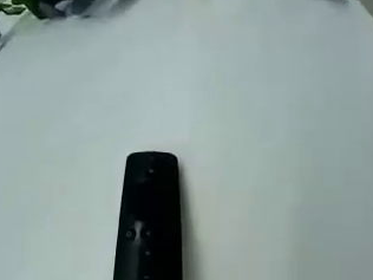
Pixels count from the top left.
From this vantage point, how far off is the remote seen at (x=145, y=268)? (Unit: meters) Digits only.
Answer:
0.107
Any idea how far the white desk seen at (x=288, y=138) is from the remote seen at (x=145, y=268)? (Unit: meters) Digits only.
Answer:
0.150
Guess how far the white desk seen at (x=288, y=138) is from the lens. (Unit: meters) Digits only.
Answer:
0.194
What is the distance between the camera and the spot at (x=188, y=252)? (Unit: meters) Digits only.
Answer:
0.151
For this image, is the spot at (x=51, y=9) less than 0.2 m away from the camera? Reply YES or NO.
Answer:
NO.
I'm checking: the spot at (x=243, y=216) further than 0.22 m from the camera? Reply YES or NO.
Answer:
NO.
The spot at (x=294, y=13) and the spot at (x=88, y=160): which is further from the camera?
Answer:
spot at (x=294, y=13)
